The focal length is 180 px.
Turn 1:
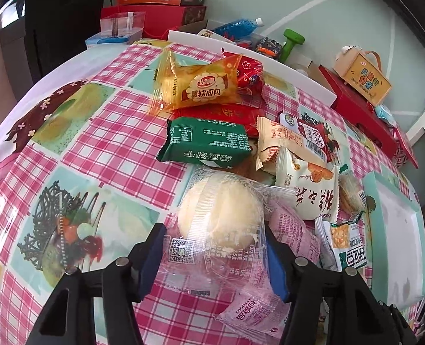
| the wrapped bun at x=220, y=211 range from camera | 10.0 centimeters. |
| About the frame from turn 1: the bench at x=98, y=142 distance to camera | 15.5 centimeters. |
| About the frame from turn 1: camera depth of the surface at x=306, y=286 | 5.3 centimeters. |
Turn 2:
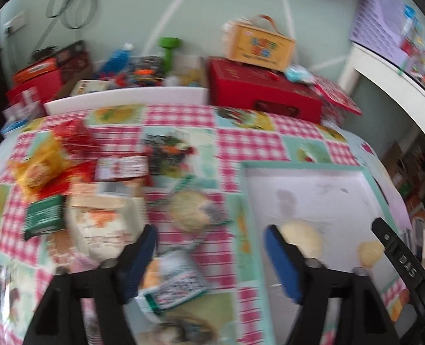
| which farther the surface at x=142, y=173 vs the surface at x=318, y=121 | The surface at x=318, y=121. |
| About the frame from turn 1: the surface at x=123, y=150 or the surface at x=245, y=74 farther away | The surface at x=245, y=74. |
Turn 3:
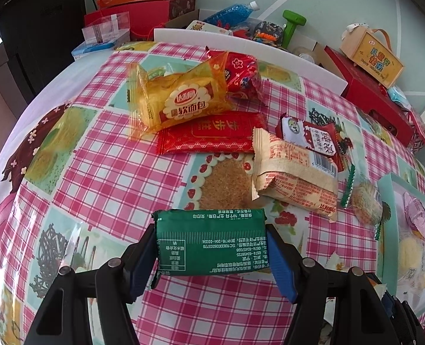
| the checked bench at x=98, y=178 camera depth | 14.6 centimeters. |
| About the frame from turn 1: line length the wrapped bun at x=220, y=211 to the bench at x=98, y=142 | 14.2 centimeters. |
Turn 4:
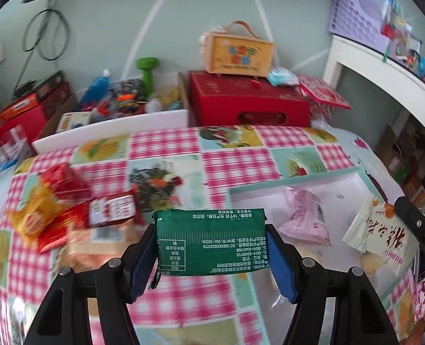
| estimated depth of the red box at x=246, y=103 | 42.9 centimeters. |
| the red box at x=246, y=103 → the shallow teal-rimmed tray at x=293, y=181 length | 25.6 centimeters. |
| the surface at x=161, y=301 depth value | 15.8 centimeters. |
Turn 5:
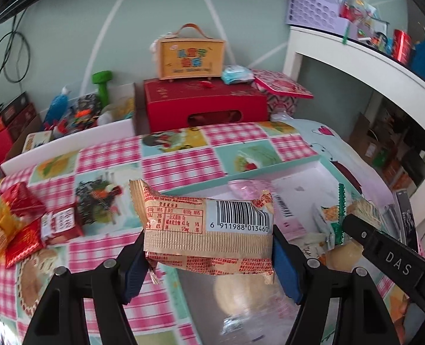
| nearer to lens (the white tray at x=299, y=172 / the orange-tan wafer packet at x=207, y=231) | The orange-tan wafer packet. |
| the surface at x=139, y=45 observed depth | 45.7 centimeters. |
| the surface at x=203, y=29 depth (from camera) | 49.2 centimeters. |
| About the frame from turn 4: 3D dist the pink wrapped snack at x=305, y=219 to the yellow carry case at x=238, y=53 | 50.8 centimeters. |
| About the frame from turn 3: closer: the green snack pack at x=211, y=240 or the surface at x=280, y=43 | The green snack pack at x=211, y=240. |
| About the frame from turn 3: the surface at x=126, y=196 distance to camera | 14.2 centimeters. |
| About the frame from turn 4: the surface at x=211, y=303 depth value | 16.2 centimeters. |
